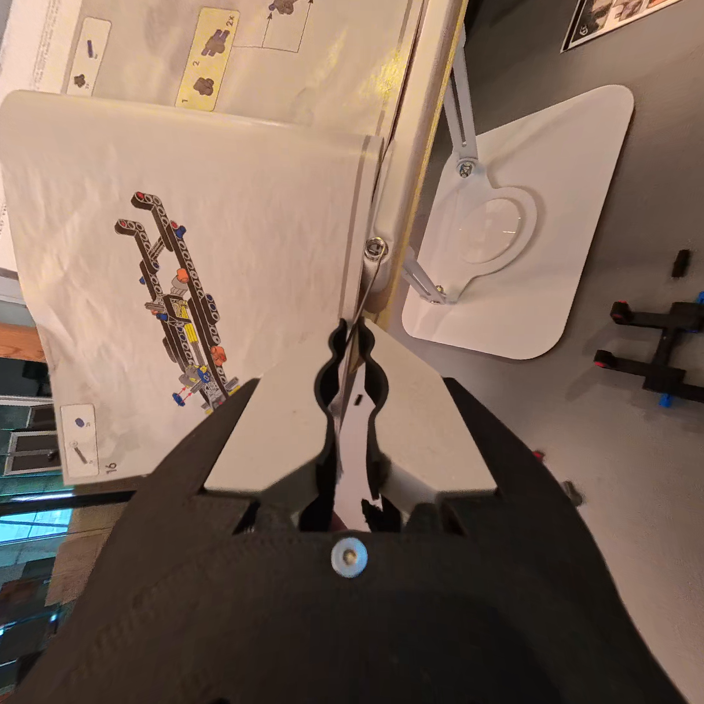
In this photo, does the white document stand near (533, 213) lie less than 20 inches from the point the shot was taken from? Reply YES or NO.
YES

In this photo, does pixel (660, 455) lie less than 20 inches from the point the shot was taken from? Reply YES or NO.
YES

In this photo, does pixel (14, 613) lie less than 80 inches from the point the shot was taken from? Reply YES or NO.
NO

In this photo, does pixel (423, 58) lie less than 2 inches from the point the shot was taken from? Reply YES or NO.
NO

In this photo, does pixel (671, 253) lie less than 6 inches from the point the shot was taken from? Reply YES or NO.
NO

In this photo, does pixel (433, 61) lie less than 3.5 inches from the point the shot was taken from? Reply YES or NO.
NO

